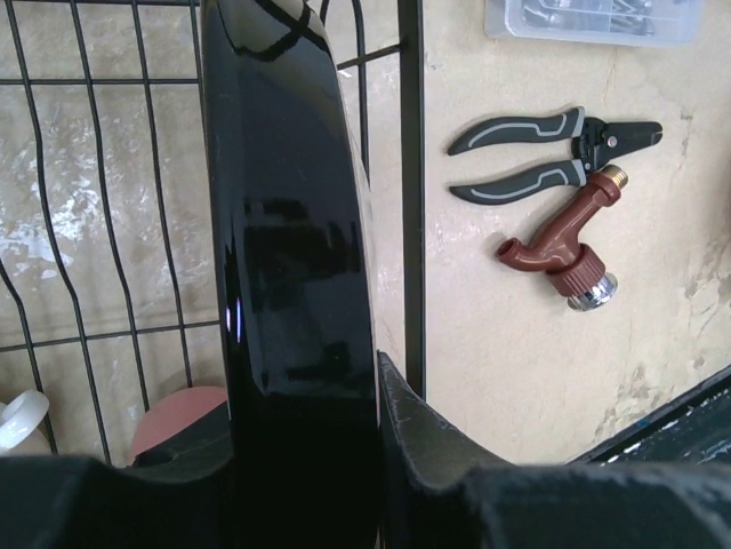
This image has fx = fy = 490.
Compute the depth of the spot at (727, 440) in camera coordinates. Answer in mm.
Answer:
504 millimetres.
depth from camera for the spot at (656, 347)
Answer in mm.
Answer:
It's about 444 millimetres away.
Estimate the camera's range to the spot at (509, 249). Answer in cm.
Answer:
Roughly 35.9 centimetres from the viewpoint.
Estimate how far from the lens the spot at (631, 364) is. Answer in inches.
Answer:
Somewhere near 17.3 inches.
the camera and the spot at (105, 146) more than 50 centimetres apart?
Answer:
no
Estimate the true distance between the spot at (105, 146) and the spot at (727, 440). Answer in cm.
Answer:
About 61.6 centimetres.
